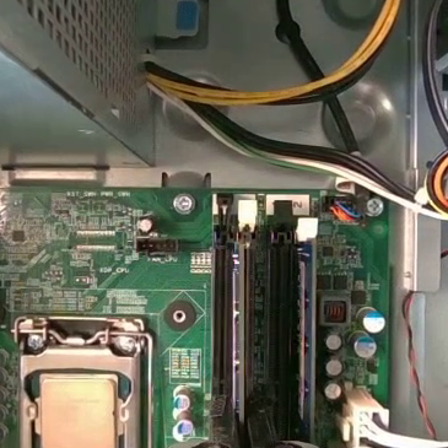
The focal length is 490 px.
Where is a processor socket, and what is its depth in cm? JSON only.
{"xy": [79, 410], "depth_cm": 18.3}
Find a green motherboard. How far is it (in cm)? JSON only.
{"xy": [102, 244], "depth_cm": 18.9}
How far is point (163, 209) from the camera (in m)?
0.188
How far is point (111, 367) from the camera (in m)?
0.183
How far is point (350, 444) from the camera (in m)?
0.167
